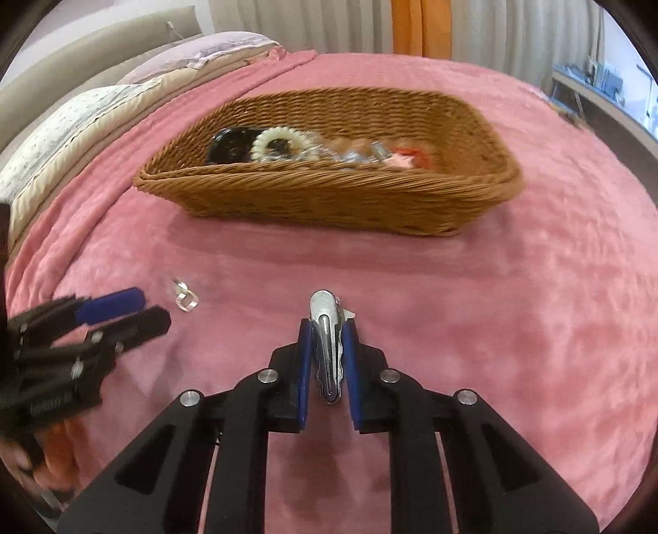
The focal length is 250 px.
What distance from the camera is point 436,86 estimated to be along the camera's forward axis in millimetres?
419

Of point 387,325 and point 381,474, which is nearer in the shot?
point 381,474

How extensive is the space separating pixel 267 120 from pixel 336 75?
1.411ft

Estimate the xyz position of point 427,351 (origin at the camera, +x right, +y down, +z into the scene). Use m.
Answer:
(0.050, 0.043, 0.116)

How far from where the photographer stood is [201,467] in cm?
4.6

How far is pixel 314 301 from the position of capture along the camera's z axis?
12.7cm

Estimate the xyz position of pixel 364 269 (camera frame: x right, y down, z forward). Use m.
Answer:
(0.021, 0.001, 0.152)

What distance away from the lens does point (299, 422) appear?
0.205ft

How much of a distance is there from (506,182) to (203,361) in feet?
0.62

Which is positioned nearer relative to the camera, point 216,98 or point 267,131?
point 267,131

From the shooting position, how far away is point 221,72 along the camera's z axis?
0.64 metres

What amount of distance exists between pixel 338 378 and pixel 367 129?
241mm

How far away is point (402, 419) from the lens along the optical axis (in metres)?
0.06

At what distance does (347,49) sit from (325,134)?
174.6cm

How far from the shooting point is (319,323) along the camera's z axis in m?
0.12

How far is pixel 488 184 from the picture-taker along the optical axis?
9.9 cm

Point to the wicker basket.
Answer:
[329,206]

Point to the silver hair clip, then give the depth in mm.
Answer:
[327,329], 115 mm

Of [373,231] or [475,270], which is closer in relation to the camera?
[475,270]
